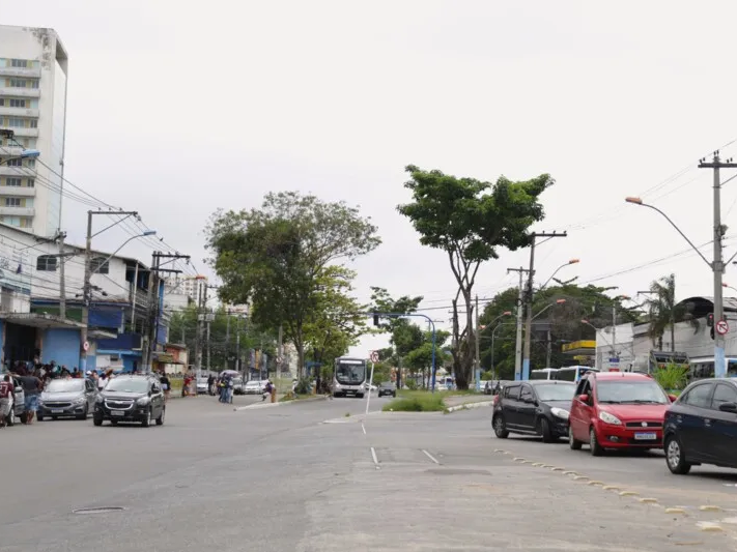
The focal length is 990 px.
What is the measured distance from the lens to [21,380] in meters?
32.7

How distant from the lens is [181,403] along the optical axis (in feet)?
194

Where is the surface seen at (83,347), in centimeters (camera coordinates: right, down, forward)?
(-1419, 356, 4938)

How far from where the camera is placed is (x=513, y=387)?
88.7ft

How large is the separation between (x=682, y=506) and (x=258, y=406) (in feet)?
143

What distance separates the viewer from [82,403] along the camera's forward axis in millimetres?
35328

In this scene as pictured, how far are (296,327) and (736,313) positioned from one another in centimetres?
3167

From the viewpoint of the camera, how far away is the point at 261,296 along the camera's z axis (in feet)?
209

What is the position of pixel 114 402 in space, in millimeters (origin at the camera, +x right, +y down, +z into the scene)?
(-7855, 3911, 30681)

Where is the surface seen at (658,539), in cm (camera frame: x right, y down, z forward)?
(255, 231, 877)

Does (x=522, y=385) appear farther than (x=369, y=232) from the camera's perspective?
No

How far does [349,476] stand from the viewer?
14857mm

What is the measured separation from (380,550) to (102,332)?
194 feet

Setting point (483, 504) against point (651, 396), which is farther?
point (651, 396)

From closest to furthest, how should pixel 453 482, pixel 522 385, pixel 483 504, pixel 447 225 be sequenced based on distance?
pixel 483 504 < pixel 453 482 < pixel 522 385 < pixel 447 225

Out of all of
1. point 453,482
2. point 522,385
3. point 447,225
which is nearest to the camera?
point 453,482

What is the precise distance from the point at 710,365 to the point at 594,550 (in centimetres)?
5301

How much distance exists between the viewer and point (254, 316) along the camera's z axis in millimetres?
64236

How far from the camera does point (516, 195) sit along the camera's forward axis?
55.0 meters

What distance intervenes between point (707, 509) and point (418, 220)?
1774 inches

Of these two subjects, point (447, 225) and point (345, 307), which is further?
point (345, 307)

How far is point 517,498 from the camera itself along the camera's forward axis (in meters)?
11.8

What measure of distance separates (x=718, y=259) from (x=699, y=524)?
78.1ft
